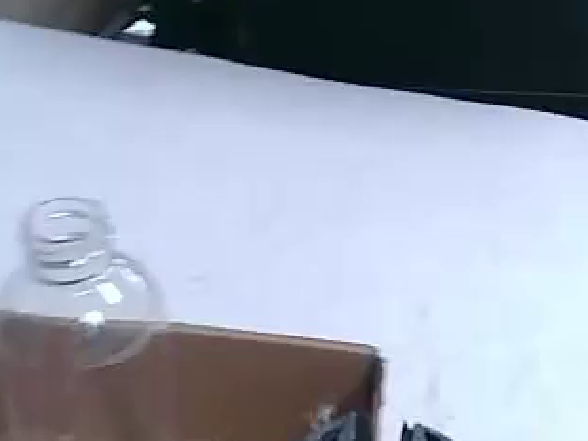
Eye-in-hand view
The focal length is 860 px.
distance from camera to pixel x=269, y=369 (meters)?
0.308m

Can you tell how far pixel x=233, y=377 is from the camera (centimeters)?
31.3cm

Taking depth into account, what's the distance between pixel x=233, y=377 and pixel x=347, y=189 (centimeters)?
18.0cm

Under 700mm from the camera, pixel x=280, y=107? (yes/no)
Yes

